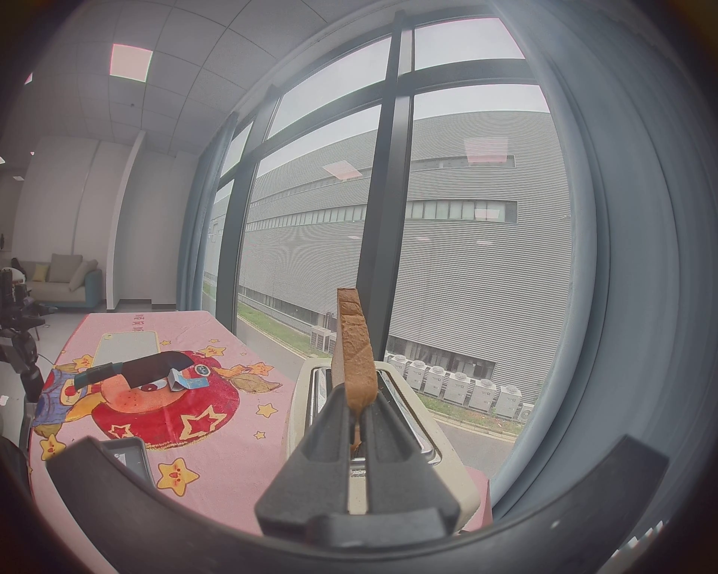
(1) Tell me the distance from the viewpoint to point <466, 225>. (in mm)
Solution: 555 millimetres
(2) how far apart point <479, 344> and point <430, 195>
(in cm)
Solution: 51.8 centimetres
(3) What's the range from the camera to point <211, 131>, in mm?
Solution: 1861 millimetres
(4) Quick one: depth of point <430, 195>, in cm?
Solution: 62.1 centimetres
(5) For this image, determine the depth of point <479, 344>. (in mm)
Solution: 520 millimetres
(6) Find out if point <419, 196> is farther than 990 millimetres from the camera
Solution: no
